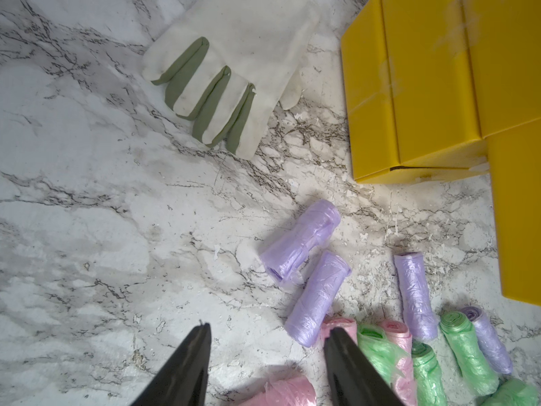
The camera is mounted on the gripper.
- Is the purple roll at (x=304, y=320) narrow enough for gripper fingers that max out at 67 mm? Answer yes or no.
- Yes
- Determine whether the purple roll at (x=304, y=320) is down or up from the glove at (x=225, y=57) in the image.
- Down
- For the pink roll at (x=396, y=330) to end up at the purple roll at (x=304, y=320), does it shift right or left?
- Left
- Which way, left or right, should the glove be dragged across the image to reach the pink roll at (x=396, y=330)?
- Right
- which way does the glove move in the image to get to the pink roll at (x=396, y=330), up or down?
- Down
